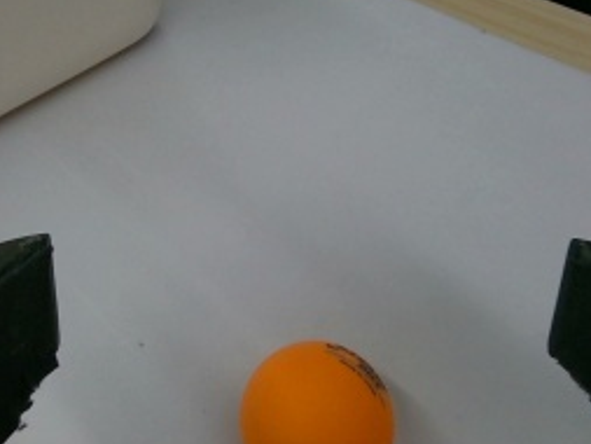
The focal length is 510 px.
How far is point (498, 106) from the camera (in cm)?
23.6
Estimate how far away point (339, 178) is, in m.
0.211
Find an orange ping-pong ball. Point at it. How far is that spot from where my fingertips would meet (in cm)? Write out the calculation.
Where the fingertips would meet: pixel (291, 242), depth ≈ 11.2 cm
Orange ping-pong ball: pixel (318, 417), depth ≈ 12.0 cm
Forward = object depth - fingertip depth = 12.0 - 11.2 = 0.8 cm
Right of the fingertips ≈ 0.7 cm
Down from the fingertips ≈ 4.2 cm
Distance = sqrt(forward^2 + right^2 + down^2) = sqrt(0.8^2 + 0.7^2 + 4.2^2) = 4.3 cm
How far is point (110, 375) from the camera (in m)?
0.163
